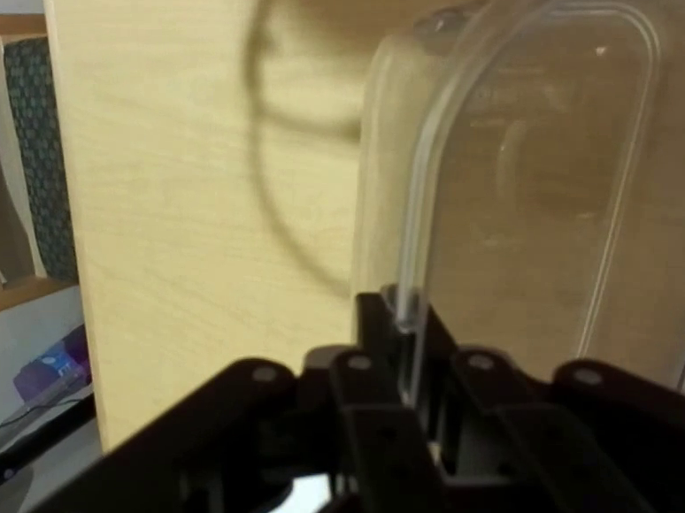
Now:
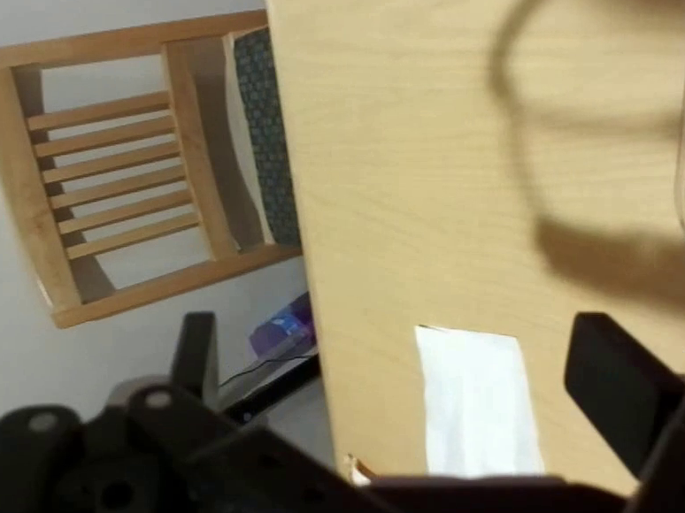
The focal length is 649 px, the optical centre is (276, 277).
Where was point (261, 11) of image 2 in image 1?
[39, 17]
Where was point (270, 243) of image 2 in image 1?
[42, 277]
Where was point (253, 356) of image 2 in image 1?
[18, 402]
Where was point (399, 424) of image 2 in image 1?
out of view
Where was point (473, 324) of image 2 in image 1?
hidden
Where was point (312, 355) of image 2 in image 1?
[84, 397]
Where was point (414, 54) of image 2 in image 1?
[224, 133]
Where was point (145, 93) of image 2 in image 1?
out of view
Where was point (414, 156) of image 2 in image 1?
[220, 242]
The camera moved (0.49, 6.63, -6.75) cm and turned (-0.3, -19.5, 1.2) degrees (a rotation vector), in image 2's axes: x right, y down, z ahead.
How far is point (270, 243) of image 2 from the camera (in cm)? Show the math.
In image 1: (42, 277)
Lens distortion: small
Without the rotation = (42, 277) rotated by (0.3, 19.5, -1.2) degrees = (272, 276)
Shift in y = 276 - 243 = 33 px
Pixels from centre = 276 - 277 = -1 px
Depth = (focal length × move down - pixels from centre × move ahead) / shift = (649 × 6.63 - (-1) × (-6.75)) / 33 = (4302.87 - 6.75) / 33 = 4296.12 / 33 = 130.2 cm
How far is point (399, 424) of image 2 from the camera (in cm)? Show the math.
In image 1: out of view, so can't triangulate
Depth ≈ 61.2 cm
